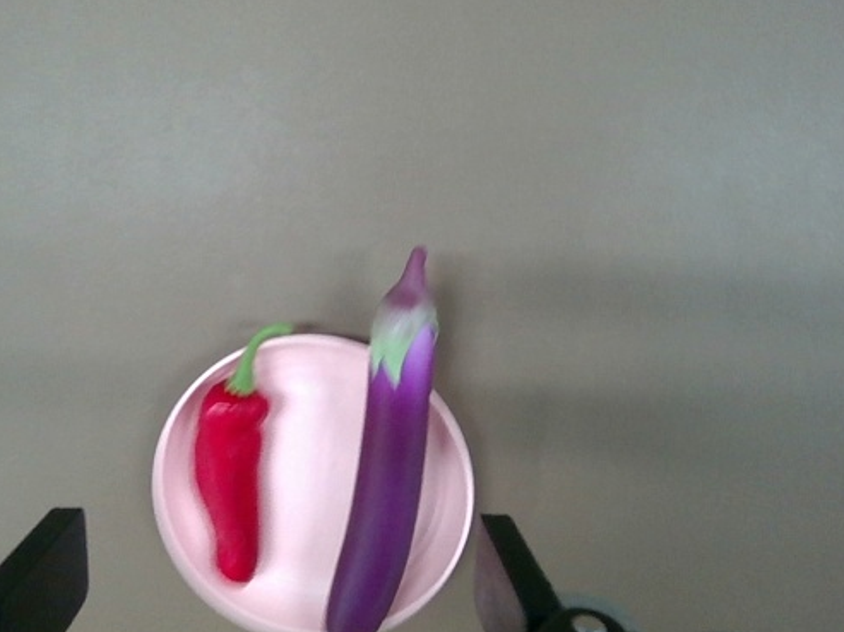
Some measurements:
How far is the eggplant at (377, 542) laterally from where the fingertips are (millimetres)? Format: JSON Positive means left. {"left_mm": -40}
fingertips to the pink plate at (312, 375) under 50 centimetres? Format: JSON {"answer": true}
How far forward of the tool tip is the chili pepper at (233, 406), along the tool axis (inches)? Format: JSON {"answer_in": 8.8}
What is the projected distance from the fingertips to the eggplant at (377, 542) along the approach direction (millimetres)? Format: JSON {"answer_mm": 195}
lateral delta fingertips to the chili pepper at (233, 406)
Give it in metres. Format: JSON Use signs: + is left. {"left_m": 0.043}
